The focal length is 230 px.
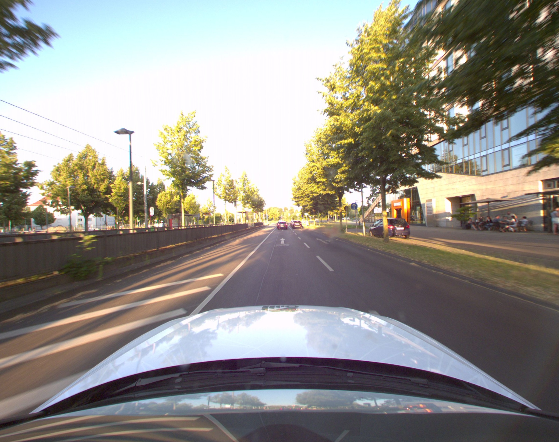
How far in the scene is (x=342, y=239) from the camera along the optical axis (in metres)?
16.9

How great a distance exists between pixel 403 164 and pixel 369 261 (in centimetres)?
584

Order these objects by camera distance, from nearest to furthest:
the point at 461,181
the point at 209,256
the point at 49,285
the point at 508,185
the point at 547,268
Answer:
the point at 49,285 < the point at 547,268 < the point at 209,256 < the point at 508,185 < the point at 461,181

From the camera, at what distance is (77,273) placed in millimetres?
5512

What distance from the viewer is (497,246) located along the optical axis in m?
11.7

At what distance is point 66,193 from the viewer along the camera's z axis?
29.7m

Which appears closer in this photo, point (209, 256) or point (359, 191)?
point (209, 256)

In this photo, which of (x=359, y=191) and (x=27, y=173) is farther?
(x=359, y=191)

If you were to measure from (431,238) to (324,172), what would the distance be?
32.6 feet

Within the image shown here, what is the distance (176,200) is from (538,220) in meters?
38.7

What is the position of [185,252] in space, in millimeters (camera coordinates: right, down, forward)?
(-4542, 1465, 10806)

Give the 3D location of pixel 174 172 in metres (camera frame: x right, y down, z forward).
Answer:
(-5.88, -2.67, 12.50)

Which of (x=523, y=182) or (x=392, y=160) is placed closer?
(x=392, y=160)

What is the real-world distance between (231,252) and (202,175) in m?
5.21

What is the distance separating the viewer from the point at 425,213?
30334 millimetres

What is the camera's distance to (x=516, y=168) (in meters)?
18.5

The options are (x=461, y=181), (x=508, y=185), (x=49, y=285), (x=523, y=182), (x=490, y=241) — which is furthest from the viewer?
(x=461, y=181)

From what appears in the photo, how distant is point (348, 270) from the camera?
22.5ft

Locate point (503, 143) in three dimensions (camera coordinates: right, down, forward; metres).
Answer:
(5.73, -1.95, 5.85)

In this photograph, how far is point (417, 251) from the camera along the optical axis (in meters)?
9.31

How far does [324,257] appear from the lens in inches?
362

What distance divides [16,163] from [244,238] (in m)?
15.3

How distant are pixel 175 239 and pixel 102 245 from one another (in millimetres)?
4512
